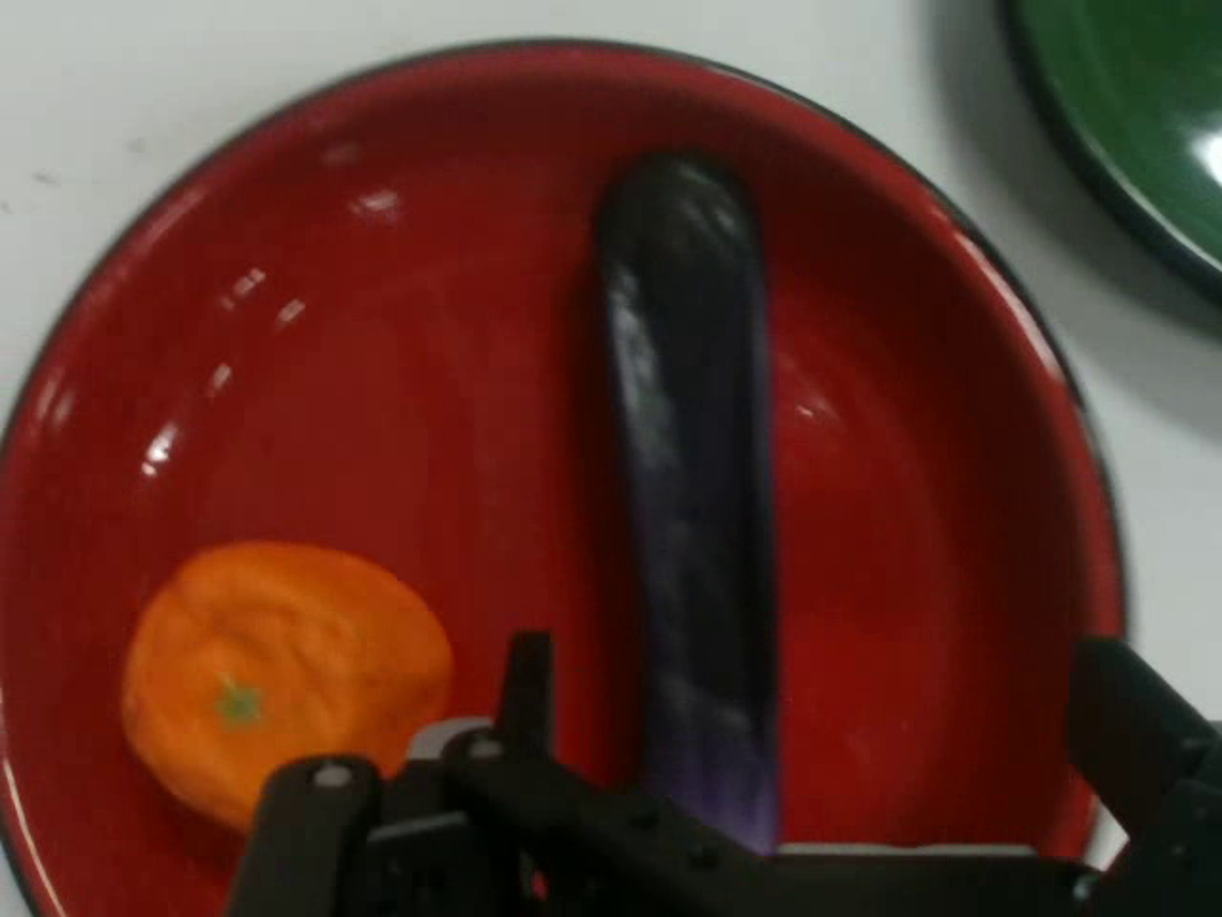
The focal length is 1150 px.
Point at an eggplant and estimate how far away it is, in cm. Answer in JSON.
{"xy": [692, 497], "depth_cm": 25.3}
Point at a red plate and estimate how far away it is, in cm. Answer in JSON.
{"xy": [384, 344], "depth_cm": 29.0}
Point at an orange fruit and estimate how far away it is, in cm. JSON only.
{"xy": [289, 669], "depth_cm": 24.4}
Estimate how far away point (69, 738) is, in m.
0.267
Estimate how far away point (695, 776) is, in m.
0.246
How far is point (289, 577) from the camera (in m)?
0.252
